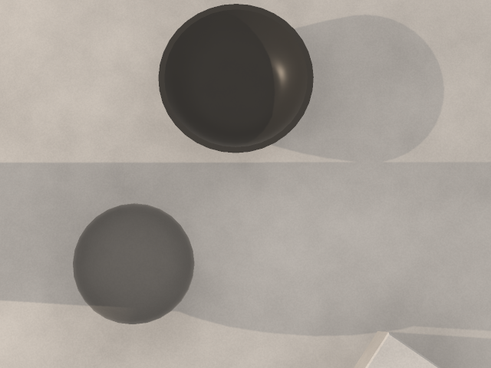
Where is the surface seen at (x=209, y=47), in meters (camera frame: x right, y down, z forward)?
(-0.019, -0.072, 0.410)

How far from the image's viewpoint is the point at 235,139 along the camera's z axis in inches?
15.67

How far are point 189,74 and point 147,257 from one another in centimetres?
11.0

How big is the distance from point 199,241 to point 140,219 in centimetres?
5.5

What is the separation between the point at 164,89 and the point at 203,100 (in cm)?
2.8

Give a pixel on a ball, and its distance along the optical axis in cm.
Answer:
(133, 264), 34.2 cm

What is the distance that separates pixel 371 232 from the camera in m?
0.401

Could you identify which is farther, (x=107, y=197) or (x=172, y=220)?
(x=107, y=197)

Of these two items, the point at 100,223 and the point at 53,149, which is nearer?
the point at 100,223

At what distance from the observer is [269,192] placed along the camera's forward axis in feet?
1.328

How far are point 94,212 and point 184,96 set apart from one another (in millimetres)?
76

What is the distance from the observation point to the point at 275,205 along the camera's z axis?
15.89 inches

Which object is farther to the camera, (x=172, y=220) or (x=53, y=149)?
(x=53, y=149)

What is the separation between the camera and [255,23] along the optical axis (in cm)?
40.2

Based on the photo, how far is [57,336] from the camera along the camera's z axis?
0.392m

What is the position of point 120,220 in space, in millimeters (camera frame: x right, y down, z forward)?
(-56, 16, 352)

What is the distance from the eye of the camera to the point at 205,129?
0.399 meters

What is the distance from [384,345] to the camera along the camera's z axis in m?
0.359
